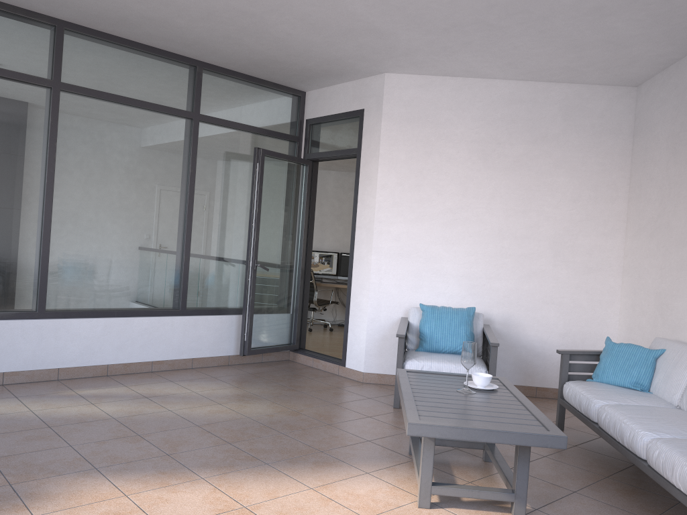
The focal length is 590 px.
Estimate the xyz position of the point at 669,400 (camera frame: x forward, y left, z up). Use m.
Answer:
(3.81, -2.09, -0.92)

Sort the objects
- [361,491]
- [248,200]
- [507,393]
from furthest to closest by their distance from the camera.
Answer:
[248,200] → [507,393] → [361,491]

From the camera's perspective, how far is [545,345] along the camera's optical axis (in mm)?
5476

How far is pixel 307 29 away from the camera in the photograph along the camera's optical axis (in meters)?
4.57

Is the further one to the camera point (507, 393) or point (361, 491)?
point (507, 393)

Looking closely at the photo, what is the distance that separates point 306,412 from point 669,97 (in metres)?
3.80

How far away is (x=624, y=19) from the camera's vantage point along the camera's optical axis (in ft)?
13.1

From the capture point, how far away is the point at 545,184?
17.9 ft

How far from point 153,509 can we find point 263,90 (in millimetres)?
4434

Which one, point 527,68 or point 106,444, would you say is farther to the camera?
point 527,68

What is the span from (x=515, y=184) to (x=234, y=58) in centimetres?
282

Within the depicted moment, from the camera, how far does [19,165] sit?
4.63 meters

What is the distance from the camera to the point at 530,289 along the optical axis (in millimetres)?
5479

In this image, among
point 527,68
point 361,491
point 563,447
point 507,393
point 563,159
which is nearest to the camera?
point 563,447

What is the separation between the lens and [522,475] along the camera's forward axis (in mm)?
2870

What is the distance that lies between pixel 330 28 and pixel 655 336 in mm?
3503

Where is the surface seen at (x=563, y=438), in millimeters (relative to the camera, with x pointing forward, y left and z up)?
(2639, -977, -802)

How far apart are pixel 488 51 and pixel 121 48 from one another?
308 cm

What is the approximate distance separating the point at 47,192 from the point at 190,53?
5.81 feet

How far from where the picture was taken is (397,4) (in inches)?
157

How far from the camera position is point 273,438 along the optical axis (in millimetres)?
3788

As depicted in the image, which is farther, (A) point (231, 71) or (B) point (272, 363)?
(B) point (272, 363)

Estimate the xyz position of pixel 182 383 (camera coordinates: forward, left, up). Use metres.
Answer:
(5.03, 1.36, -1.07)
